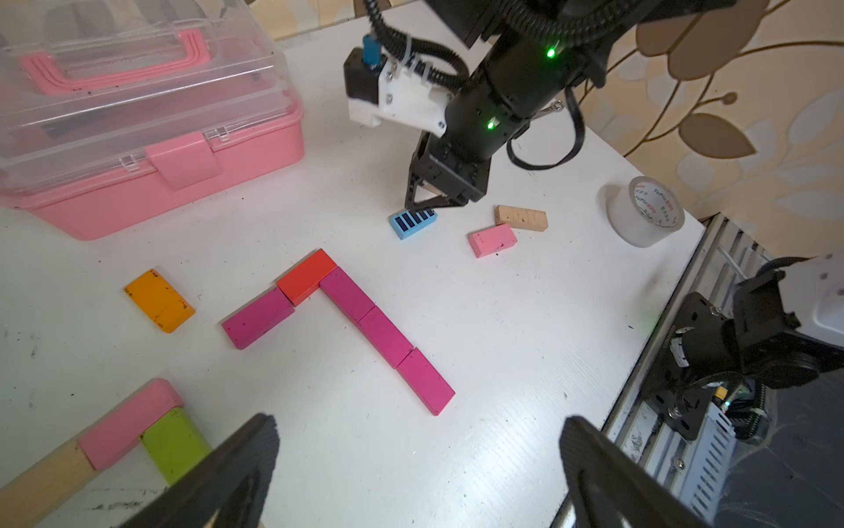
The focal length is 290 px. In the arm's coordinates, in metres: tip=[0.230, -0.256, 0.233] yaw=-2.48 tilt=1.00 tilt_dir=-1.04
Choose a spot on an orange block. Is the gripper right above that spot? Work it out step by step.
Orange block: pixel (300, 283)
Where the gripper would land: (373, 437)
Error right in the picture: about -0.089 m
Error up in the picture: about 0.134 m
Picture right, in the arm's axes = (cos(yaw), sin(yaw)) = (cos(-2.48), sin(-2.48)) = (-0.789, -0.614)
Picture up, in the arm's axes = (-sin(yaw), cos(yaw)) = (0.614, -0.789)
Move = error right * picture right + error up * picture up = -0.089 * (-0.789, -0.614) + 0.134 * (0.614, -0.789) = (0.152, -0.051) m
New position = tip + move = (0.230, -0.256) + (0.152, -0.051) = (0.382, -0.307) m
Length of the move = sqrt(0.152^2 + (-0.051)^2) = 0.160 m
Lined up (within 0.02 m)? 0.160 >= 0.02, so no
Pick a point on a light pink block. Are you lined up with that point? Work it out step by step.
Light pink block: pixel (110, 441)
Where the gripper would land: (373, 437)
Error right in the picture: about -0.206 m
Error up in the picture: about -0.003 m
Picture right, in the arm's axes = (cos(yaw), sin(yaw)) = (cos(-2.48), sin(-2.48)) = (-0.789, -0.614)
Picture up, in the arm's axes = (-sin(yaw), cos(yaw)) = (0.614, -0.789)
Move = error right * picture right + error up * picture up = -0.206 * (-0.789, -0.614) + (-0.003) * (0.614, -0.789) = (0.161, 0.129) m
New position = tip + move = (0.230, -0.256) + (0.161, 0.129) = (0.391, -0.127) m
Length of the move = sqrt(0.161^2 + 0.129^2) = 0.206 m
Lined up (within 0.02 m)? 0.206 >= 0.02, so no
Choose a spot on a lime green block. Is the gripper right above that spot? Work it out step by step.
Lime green block: pixel (174, 442)
Where the gripper would land: (373, 437)
Error right in the picture: about -0.161 m
Error up in the picture: about -0.004 m
Picture right, in the arm's axes = (cos(yaw), sin(yaw)) = (cos(-2.48), sin(-2.48)) = (-0.789, -0.614)
Picture up, in the arm's axes = (-sin(yaw), cos(yaw)) = (0.614, -0.789)
Move = error right * picture right + error up * picture up = -0.161 * (-0.789, -0.614) + (-0.004) * (0.614, -0.789) = (0.125, 0.102) m
New position = tip + move = (0.230, -0.256) + (0.125, 0.102) = (0.355, -0.154) m
Length of the move = sqrt(0.125^2 + 0.102^2) = 0.161 m
Lined up (within 0.02 m)? 0.161 >= 0.02, so no
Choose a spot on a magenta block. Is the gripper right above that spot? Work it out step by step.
Magenta block: pixel (271, 309)
Where the gripper would land: (373, 437)
Error right in the picture: about -0.112 m
Error up in the picture: about 0.105 m
Picture right, in the arm's axes = (cos(yaw), sin(yaw)) = (cos(-2.48), sin(-2.48)) = (-0.789, -0.614)
Picture up, in the arm's axes = (-sin(yaw), cos(yaw)) = (0.614, -0.789)
Move = error right * picture right + error up * picture up = -0.112 * (-0.789, -0.614) + 0.105 * (0.614, -0.789) = (0.153, -0.014) m
New position = tip + move = (0.230, -0.256) + (0.153, -0.014) = (0.383, -0.270) m
Length of the move = sqrt(0.153^2 + (-0.014)^2) = 0.154 m
Lined up (within 0.02 m)? 0.154 >= 0.02, so no
